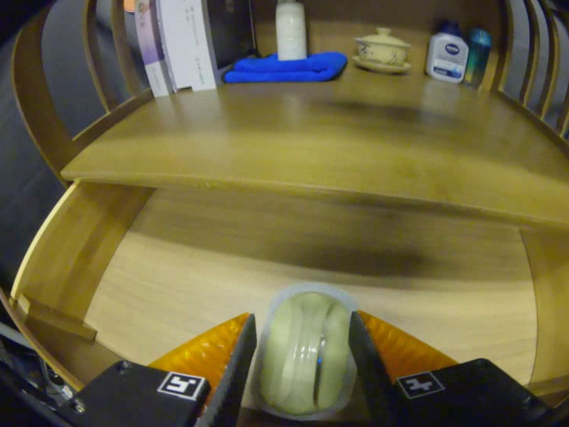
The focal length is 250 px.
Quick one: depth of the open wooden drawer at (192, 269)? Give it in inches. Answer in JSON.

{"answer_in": 9.4}

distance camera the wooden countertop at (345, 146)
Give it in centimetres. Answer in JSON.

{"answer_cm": 14.2}

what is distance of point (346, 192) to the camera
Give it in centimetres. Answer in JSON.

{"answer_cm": 12.0}

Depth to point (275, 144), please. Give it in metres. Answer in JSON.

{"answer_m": 0.150}

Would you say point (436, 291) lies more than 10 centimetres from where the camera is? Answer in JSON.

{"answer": true}

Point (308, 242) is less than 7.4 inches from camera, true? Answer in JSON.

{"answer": false}

